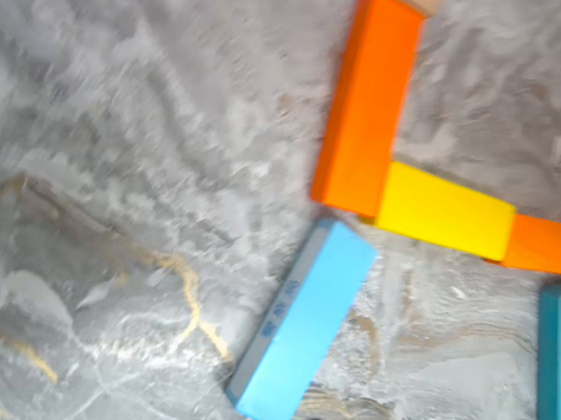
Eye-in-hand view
| distance from the light blue leg at 301,326 to the orange body block at 553,246 | 168 mm |
| the light blue leg breadth | 32 mm |
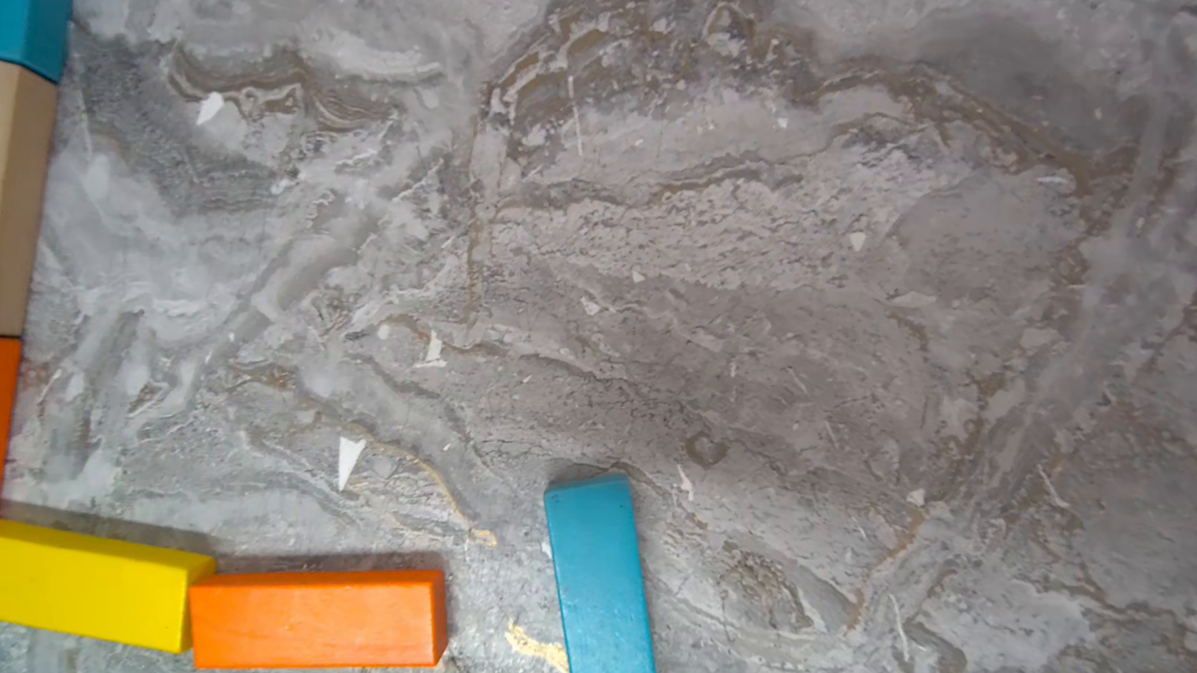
| distance from the orange body block at 317,619 to the teal leg block at 609,619 | 103 mm |
